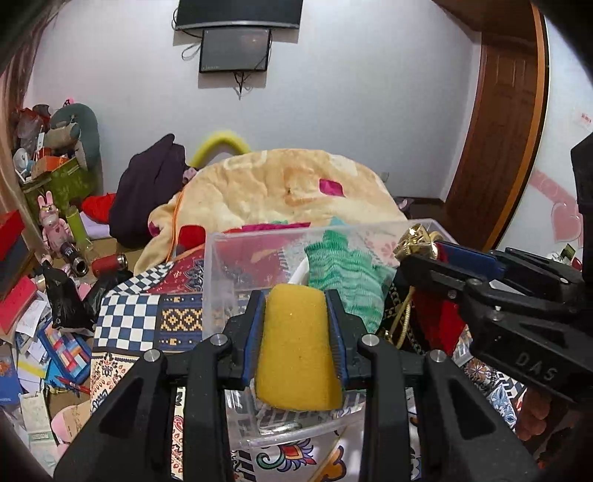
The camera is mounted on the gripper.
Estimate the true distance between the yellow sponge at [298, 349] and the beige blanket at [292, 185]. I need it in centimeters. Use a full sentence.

distance from the yellow sponge at [298, 349] to the beige blanket at [292, 185] is roughly 63.0 centimeters

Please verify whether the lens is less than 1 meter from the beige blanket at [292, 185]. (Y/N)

Y.

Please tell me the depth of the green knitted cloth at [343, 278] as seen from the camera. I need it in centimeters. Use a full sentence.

The camera is separated from the green knitted cloth at [343, 278] by 14.9 centimeters.

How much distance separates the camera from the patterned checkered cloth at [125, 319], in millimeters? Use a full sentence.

The distance between the lens and the patterned checkered cloth at [125, 319] is 182 millimeters.

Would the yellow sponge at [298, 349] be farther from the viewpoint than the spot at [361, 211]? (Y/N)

N.

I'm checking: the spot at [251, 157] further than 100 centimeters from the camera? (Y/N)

N.

